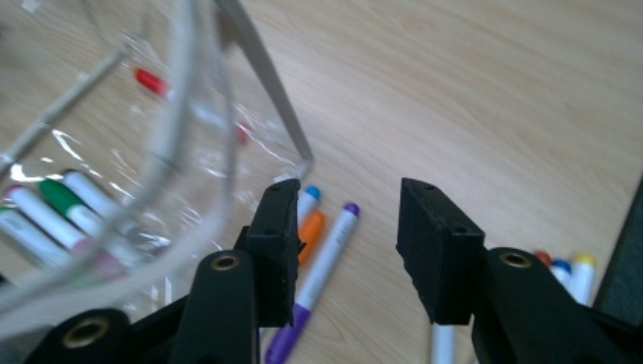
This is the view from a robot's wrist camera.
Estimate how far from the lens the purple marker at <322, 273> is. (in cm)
24.9 cm.

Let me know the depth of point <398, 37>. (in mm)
346 mm.

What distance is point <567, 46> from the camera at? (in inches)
13.2 in.

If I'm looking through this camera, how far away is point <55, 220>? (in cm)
26.7 cm.

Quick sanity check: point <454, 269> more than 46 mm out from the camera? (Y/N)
Y.

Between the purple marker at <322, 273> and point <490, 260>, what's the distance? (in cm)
19.1 cm.

